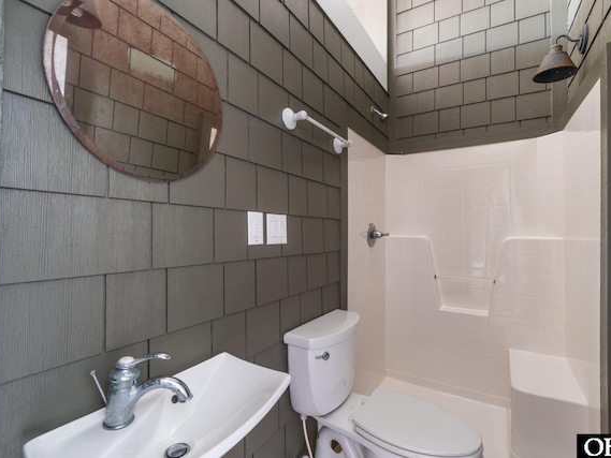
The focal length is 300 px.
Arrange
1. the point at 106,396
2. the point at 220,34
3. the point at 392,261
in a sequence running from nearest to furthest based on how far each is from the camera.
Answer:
the point at 106,396 < the point at 220,34 < the point at 392,261

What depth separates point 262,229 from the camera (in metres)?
1.21

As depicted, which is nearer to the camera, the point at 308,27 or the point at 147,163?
the point at 147,163

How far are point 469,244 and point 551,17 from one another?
1600 millimetres

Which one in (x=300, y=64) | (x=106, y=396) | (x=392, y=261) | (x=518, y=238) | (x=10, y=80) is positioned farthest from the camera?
(x=392, y=261)

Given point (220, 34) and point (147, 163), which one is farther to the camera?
point (220, 34)

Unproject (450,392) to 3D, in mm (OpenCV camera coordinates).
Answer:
(1058, 1188, 2176)

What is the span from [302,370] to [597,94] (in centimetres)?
166

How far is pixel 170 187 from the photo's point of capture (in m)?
0.88

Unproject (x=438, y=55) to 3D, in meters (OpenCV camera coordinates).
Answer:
(1.06, -1.37, 2.36)

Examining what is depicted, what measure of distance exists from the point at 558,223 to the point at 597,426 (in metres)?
1.17

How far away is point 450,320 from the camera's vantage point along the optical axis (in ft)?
7.17

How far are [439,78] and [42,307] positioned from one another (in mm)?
2716

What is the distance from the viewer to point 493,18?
2169 millimetres

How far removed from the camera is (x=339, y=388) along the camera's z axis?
1362mm

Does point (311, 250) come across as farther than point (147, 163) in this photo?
Yes

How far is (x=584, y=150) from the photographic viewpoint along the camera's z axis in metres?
1.41

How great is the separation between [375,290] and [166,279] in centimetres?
167

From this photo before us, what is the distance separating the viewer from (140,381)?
0.81 metres

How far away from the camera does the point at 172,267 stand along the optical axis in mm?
886

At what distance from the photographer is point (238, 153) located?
1.10 m

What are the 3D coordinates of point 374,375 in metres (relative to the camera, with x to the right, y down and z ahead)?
(0.50, 1.07, 2.18)

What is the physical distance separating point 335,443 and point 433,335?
116cm
